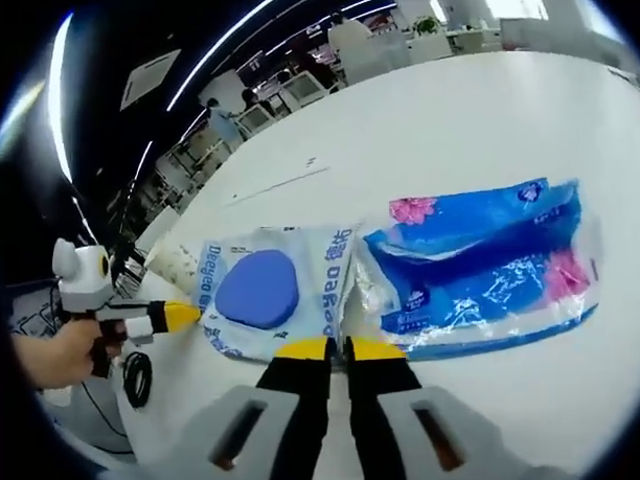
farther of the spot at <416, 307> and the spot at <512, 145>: spot at <512, 145>
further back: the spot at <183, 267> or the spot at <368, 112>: spot at <368, 112>
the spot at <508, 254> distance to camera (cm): 8.3
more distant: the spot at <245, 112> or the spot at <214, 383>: spot at <245, 112>
